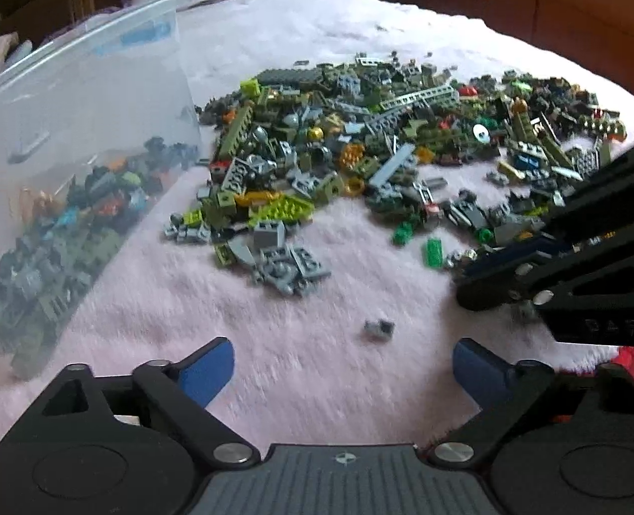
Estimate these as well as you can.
Query: Estimate depth: the blanket at (286, 385). I need it in meters.
Result: 0.16
Query: Compared with the surface at (512, 441), is the surface at (476, 22) farther from the camera? Yes or no?
Result: yes
Query: Give me the range from the camera to the surface at (541, 111). I need it in meters.
Result: 0.27
